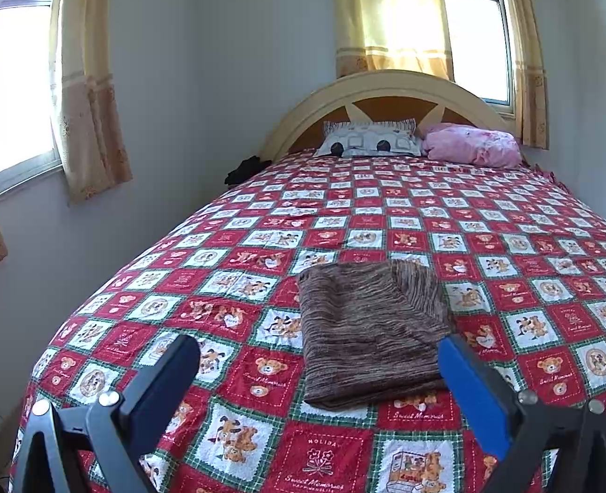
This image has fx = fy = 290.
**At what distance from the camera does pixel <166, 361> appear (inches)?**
Approximately 3.5 in

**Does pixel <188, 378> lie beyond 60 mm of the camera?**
Yep

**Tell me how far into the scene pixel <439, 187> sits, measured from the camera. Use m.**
Approximately 0.948 m

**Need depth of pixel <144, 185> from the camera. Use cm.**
Approximately 146.2 cm

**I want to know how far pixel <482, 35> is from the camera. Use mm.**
Approximately 1296 mm

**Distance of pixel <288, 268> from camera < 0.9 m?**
Yep

